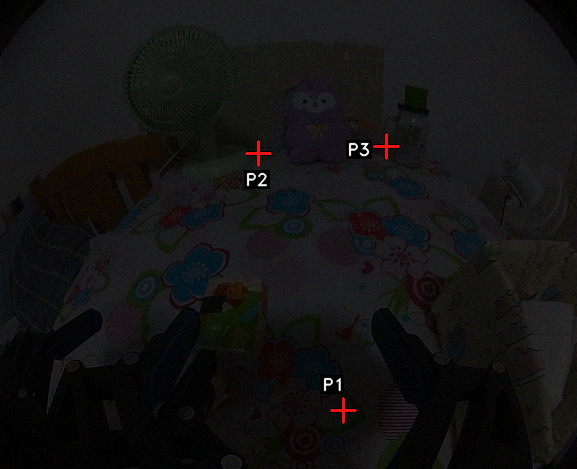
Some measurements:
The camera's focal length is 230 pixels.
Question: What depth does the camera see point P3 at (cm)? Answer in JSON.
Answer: {"result_cm": 55.5}

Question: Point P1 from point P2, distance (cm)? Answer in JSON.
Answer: {"result_cm": 55.0}

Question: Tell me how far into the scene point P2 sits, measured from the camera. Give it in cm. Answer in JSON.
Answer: {"result_cm": 55.0}

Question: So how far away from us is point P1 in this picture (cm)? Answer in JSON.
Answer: {"result_cm": 13.0}

